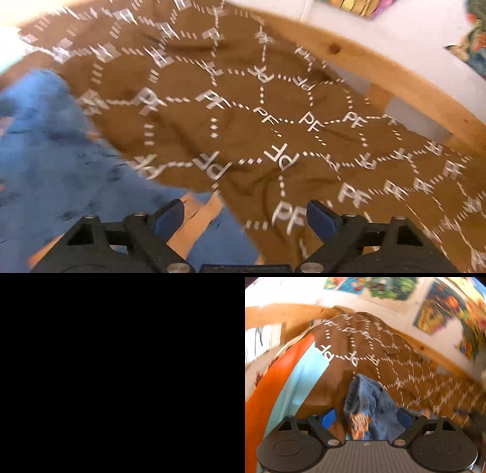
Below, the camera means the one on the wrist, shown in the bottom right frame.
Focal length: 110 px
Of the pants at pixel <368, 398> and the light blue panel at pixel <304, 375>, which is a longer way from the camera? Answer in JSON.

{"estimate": "pants"}

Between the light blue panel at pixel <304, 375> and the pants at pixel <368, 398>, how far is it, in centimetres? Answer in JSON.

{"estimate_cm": 10.6}

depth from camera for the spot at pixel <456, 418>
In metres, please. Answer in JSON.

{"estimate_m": 0.302}

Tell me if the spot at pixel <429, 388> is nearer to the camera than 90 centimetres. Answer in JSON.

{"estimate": true}

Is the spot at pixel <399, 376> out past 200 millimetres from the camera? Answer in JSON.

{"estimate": true}

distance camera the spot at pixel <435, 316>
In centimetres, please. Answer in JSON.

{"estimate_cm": 47.3}

